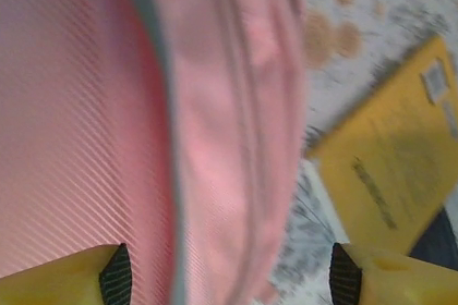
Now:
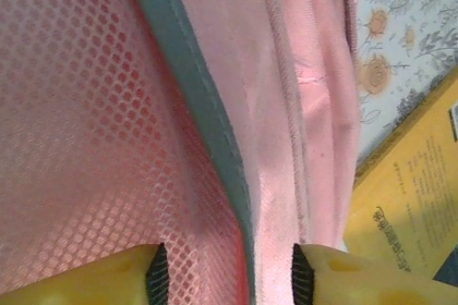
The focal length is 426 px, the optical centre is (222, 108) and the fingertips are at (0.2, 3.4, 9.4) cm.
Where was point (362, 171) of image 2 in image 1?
[339, 125]
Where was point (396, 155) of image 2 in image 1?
[371, 112]
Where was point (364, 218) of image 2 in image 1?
[343, 167]
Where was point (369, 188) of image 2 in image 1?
[345, 140]
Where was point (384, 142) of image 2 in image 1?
[359, 100]
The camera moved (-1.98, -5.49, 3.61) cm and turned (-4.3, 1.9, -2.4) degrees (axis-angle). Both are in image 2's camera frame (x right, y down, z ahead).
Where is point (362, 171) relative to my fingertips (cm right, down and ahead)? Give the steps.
Match in image 1: (339, 125)
Lens distortion: small
With the camera's turn undone = (339, 125) rotated by (4.3, -1.9, 2.4) degrees = (324, 98)
Shift in y = 98 - 171 = -73 px
Pixels from centre = 98 - 108 = -10 px
Depth = (focal length · move down - pixels from centre · move ahead) / shift = (426 · (-5.49) - (-10) · 3.61) / (-73) = (-2338.74 - (-36.1)) / (-73) = -2302.64 / (-73) = 31.5 cm
Right of the camera = (x - centre x) · depth / focal length = (362 - 222) · 31.5 / 426 = 10.4 cm
Down from the camera = (y - centre y) · depth / focal length = (171 - 108) · 31.5 / 426 = 4.7 cm
Offset = (right, down, depth) - fingertips = (10.4, 4.7, 31.5) - (0.2, 3.4, 9.4) = (10.2, 1.3, 22.1) cm
Between the fingers? no
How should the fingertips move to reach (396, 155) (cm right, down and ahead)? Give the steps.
Match in image 1: (371, 112)
Lens distortion: small
With the camera's turn undone = (371, 112) rotated by (4.3, -1.9, 2.4) degrees = (356, 86)
Shift in y = 86 - 155 = -69 px
Pixels from centre = 86 - 108 = -22 px
Depth = (focal length · move down - pixels from centre · move ahead) / shift = (426 · (-5.49) - (-22) · 3.61) / (-69) = (-2338.74 - (-79.42)) / (-69) = -2259.32 / (-69) = 32.7 cm
Right of the camera = (x - centre x) · depth / focal length = (396 - 222) · 32.7 / 426 = 13.4 cm
Down from the camera = (y - centre y) · depth / focal length = (155 - 108) · 32.7 / 426 = 3.6 cm
Offset = (right, down, depth) - fingertips = (13.4, 3.6, 32.7) - (0.2, 3.4, 9.4) = (13.2, 0.2, 23.3) cm
Between the fingers? no
